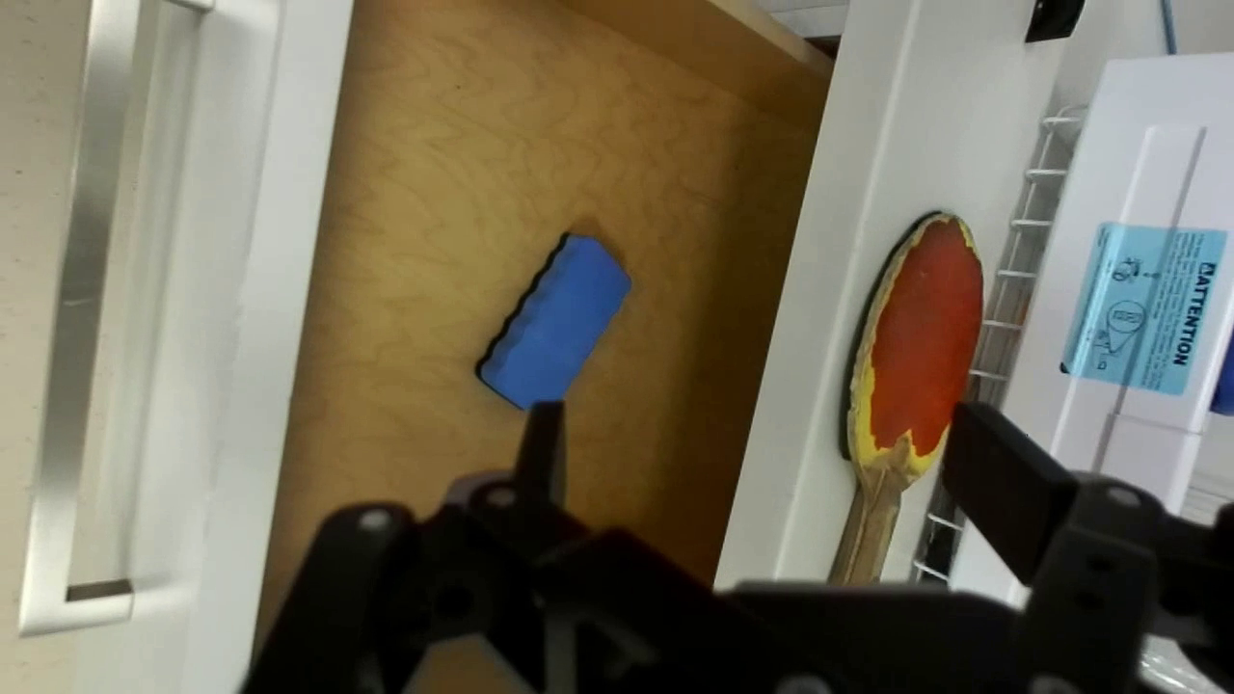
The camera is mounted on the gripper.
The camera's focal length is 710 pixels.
I'm curious how wide the blue sponge is.
~0.054 meters

distance from camera to the white panel?
~0.432 meters

What's the biggest dimension of the blue sponge?
~0.110 meters

What's the z-distance of the blue sponge from the camera?
~0.417 meters

Give the 3D distance separating the blue sponge at column 557, row 323 and the white panel at column 1078, row 410.
~0.321 meters

